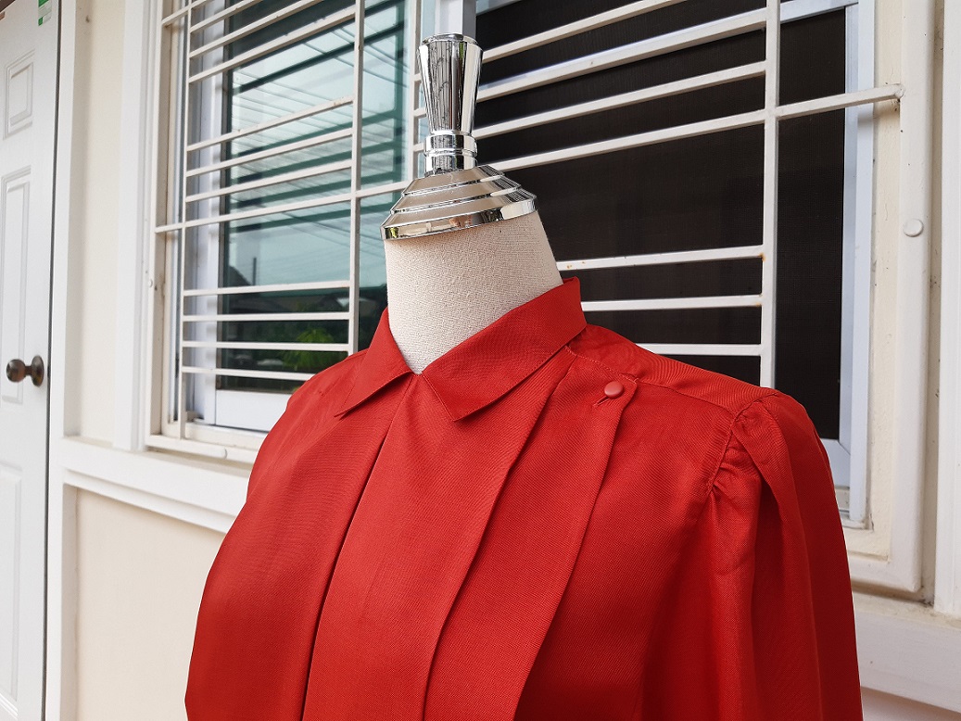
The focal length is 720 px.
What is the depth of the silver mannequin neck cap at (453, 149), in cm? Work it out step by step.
Edges: (454, 34), (454, 231)
Real span ≈ 13.6 cm
Span in the image = 231 − 34 = 197 px
Distance = focal length × real span / span in the image = 720 × 13.6 / 197 = 49.7 cm
